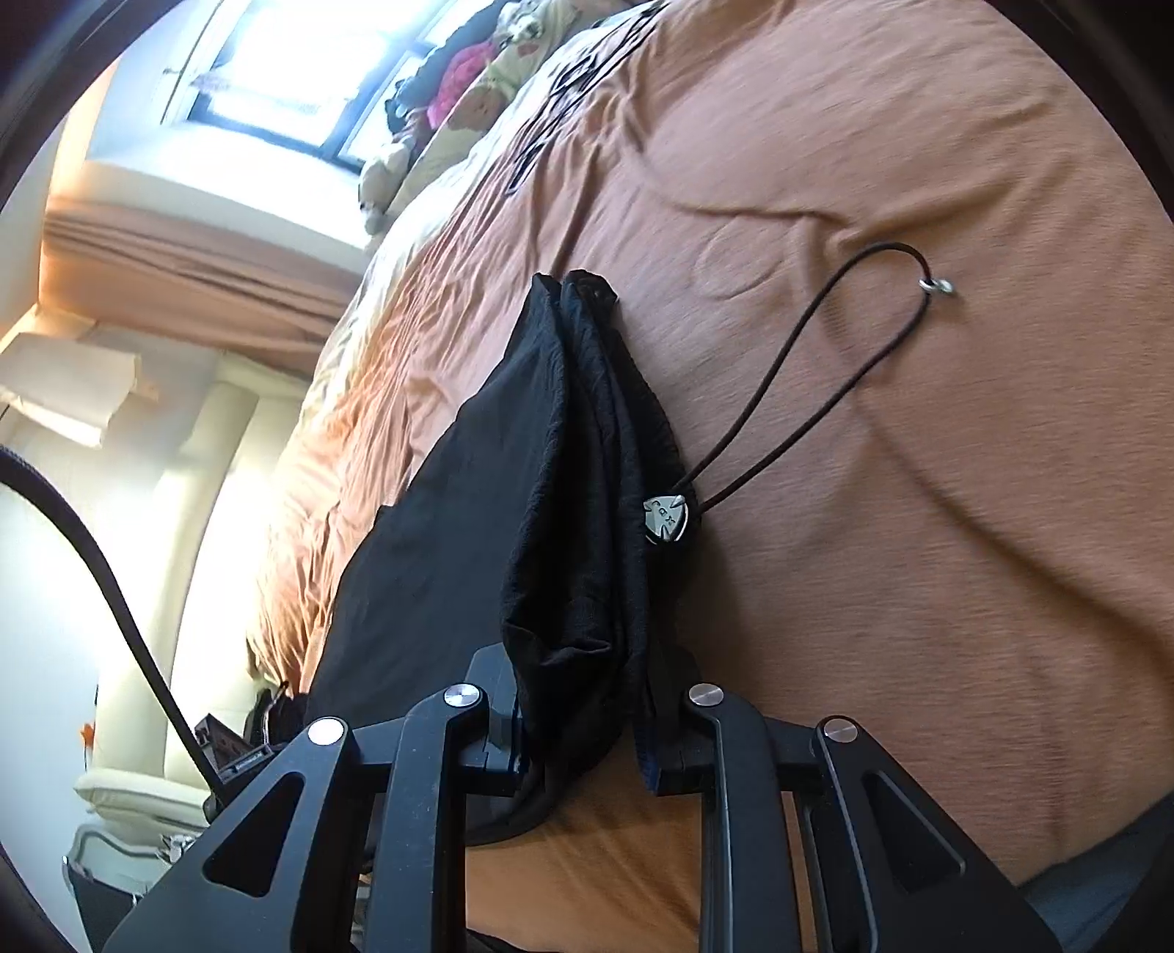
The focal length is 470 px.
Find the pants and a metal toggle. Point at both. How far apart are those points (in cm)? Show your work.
Pants: pixel (566, 528), depth: about 12.7 cm
Metal toggle: pixel (666, 517), depth: about 13.0 cm
Offset across the image: about 2.8 cm
Depth offset = 13.0 - 12.7 = 0.3 cm
Distance = sqrt(offset across the image^2 + depth offset^2) = sqrt(2.8^2 + 0.3^2) = 2.8 cm
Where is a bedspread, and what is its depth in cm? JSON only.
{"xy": [918, 550], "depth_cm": 9.1}
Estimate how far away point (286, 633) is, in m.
0.821
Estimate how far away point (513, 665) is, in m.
0.089
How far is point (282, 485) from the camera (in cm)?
105.4
